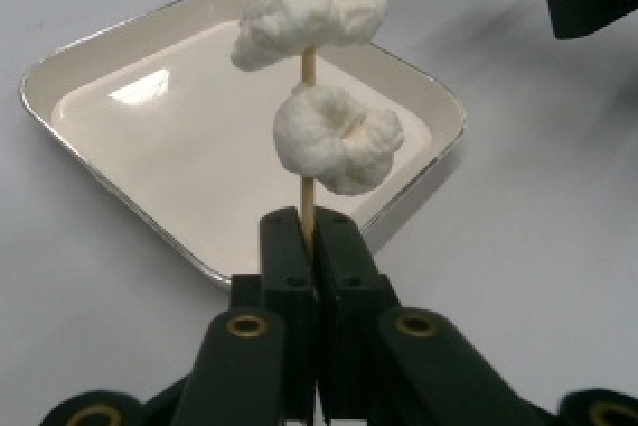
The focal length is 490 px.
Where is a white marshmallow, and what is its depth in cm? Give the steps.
Pixel: (363, 142)
Edges: (276, 114), (389, 163)
Size in pixels = √((389 − 276)² + (163 − 114)²) = 123 px
Real size ≈ 2.3 cm
Depth = focal length × real size / size in pixels = 490 × 2.3 / 123 = 9.2 cm
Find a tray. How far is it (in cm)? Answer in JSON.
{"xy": [139, 95], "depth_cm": 22.2}
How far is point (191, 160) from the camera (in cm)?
20.1
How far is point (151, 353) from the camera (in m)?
0.151
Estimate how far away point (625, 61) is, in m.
0.295
